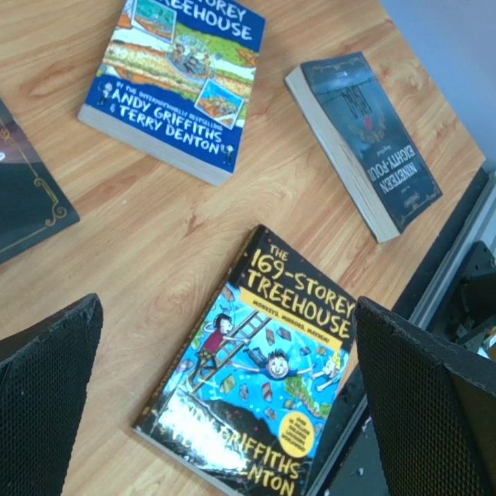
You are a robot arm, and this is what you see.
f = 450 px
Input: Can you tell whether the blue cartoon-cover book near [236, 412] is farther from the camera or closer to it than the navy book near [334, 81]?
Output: closer
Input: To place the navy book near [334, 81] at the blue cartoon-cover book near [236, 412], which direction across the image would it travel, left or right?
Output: left
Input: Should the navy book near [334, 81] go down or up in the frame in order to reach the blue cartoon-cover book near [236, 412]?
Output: down
